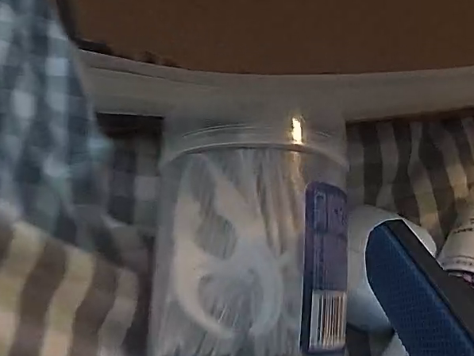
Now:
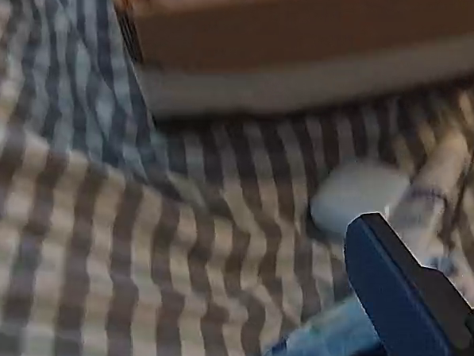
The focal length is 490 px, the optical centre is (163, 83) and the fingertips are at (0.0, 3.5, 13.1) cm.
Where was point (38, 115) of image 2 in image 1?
out of view
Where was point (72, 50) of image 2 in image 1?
out of view
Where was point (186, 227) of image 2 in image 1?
[123, 298]
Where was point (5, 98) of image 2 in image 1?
out of view
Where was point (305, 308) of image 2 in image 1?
out of view
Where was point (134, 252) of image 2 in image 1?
[49, 323]
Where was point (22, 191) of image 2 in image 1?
out of view
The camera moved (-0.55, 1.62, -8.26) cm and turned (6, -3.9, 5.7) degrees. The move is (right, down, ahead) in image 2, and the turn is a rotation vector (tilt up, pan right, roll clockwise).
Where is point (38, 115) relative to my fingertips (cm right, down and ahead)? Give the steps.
In image 1: out of view, so can't triangulate
Estimated depth ≈ 25.6 cm
Right of the camera ≈ -6.7 cm
Down from the camera ≈ 1.7 cm
From the fingertips = (right, down, depth) - fingertips = (-6.7, 1.7, 25.6) - (0.0, 3.5, 13.1) = (-6.7, -1.8, 12.5) cm
Between the fingers? no
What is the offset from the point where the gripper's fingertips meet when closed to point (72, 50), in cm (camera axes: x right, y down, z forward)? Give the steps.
In image 1: out of view, so can't triangulate
Estimated depth ≈ 29.3 cm
Right of the camera = (x - centre x) * depth / focal length = (72 - 163) * 29.3 / 490 = -5.4 cm
Down from the camera = (y - centre y) * depth / focal length = (50 - 83) * 29.3 / 490 = -2.0 cm
From the fingertips = (right, down, depth) - fingertips = (-5.4, -2.0, 29.3) - (0.0, 3.5, 13.1) = (-5.4, -5.5, 16.2) cm
Between the fingers? no
